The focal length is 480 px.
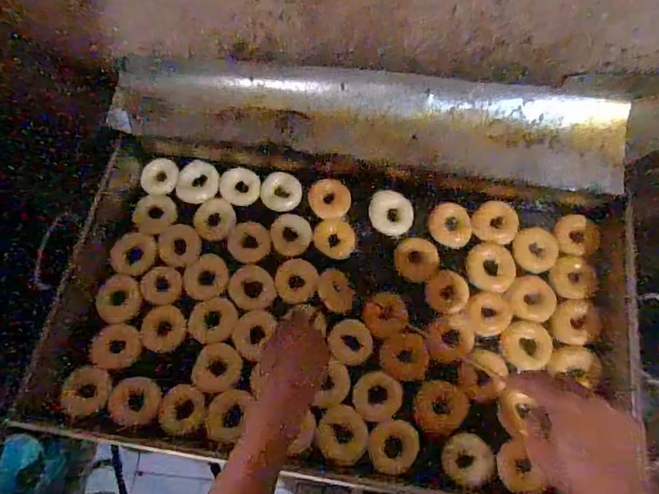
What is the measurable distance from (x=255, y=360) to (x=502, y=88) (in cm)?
57.7

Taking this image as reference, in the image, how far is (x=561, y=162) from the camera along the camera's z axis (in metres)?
0.75

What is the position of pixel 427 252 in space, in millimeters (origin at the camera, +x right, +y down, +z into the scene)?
(165, 8, 794)

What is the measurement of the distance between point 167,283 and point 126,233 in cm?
11.3

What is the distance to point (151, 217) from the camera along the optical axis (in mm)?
851

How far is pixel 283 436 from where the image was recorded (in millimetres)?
709

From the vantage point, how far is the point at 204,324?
79.1cm

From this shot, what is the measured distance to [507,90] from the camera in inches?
28.63

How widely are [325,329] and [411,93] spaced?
402 mm

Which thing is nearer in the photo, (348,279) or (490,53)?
(490,53)

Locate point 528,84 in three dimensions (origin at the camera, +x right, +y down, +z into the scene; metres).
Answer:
(0.307, -0.252, 0.712)

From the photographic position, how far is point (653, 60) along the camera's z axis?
0.64 m

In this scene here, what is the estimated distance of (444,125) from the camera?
765 millimetres

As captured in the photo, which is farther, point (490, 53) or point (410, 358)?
point (410, 358)

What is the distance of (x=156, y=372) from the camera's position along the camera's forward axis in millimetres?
768

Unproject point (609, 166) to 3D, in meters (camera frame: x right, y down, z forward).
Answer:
(0.445, -0.128, 0.731)

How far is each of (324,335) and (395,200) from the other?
25.4 cm

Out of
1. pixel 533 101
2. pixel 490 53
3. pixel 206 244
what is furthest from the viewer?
pixel 206 244

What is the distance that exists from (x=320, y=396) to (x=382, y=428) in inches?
4.17

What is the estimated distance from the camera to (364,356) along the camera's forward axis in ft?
2.48

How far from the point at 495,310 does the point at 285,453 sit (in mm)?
385

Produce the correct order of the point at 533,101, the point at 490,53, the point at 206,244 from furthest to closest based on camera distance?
the point at 206,244 → the point at 533,101 → the point at 490,53
